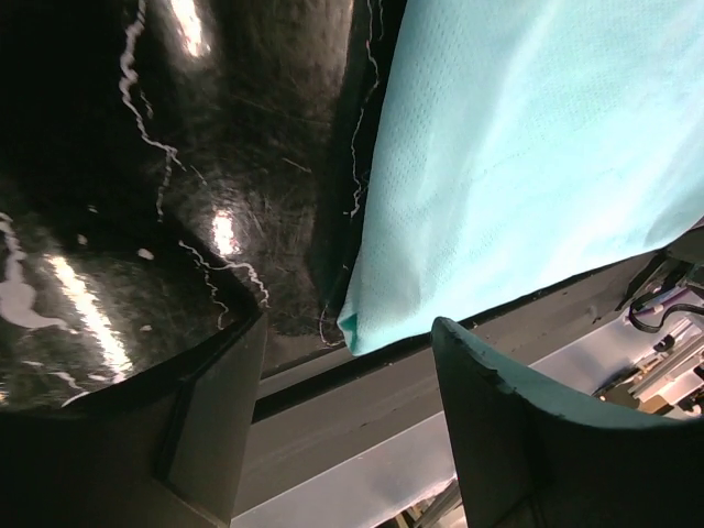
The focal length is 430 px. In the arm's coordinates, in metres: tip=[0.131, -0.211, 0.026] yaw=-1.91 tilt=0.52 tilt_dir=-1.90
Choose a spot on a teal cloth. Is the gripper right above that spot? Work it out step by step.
Teal cloth: pixel (539, 153)
Going straight down, the gripper lands at: (323, 286)
Offset right in the picture: about 0.077 m
Offset up in the picture: about 0.043 m
Picture right, in the arm's axes = (cos(yaw), sin(yaw)) = (cos(-1.91), sin(-1.91)) = (-0.333, -0.943)
Picture up, in the arm's axes = (-sin(yaw), cos(yaw)) = (0.943, -0.333)
Move = offset right * picture right + offset up * picture up = 0.077 * (-0.333, -0.943) + 0.043 * (0.943, -0.333) = (0.015, -0.087) m
Target = tip + move = (0.131, -0.211) + (0.015, -0.087) = (0.146, -0.298) m
Distance to move = sqrt(0.015^2 + (-0.087)^2) = 0.088 m
Lined up (within 0.02 m)? 0.088 >= 0.02, so no
